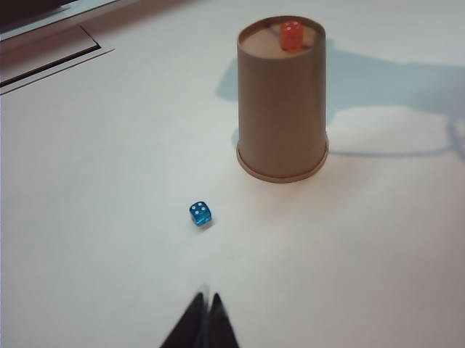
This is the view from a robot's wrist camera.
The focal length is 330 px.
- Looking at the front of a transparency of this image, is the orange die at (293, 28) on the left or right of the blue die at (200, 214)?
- right
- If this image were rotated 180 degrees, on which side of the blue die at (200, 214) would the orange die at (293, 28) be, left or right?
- left
